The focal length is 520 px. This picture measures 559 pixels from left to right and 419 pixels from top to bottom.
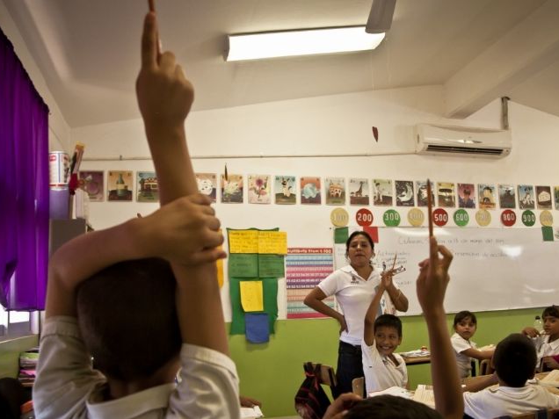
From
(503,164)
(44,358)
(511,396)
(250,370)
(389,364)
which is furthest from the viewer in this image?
(503,164)

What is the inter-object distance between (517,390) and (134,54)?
2912 mm

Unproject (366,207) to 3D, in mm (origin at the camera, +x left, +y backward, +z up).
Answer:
(-877, -5154, 18)

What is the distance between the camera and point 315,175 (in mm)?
5082

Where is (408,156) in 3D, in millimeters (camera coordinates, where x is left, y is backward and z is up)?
(-1349, -5370, 553)

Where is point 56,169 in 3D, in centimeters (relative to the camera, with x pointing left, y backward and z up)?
(143, -344, 26)

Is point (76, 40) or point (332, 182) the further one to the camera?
point (332, 182)

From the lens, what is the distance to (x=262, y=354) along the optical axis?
15.4 feet

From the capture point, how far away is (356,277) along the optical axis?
11.4 feet

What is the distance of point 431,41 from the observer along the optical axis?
14.4ft

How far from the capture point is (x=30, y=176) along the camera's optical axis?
289 cm

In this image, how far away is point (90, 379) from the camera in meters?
0.66

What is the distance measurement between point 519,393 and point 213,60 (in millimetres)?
2942

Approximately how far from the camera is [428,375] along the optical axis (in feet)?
16.5

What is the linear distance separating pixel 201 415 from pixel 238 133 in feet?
14.8

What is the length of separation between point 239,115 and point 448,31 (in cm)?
202

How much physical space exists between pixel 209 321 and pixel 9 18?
9.22ft

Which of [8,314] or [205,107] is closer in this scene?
[8,314]

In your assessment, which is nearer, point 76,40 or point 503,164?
point 76,40

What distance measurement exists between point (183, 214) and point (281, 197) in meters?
4.46

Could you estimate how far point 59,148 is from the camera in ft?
13.6

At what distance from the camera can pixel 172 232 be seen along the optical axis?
1.67 feet

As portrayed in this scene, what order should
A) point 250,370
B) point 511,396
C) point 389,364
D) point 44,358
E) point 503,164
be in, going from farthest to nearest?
1. point 503,164
2. point 250,370
3. point 389,364
4. point 511,396
5. point 44,358
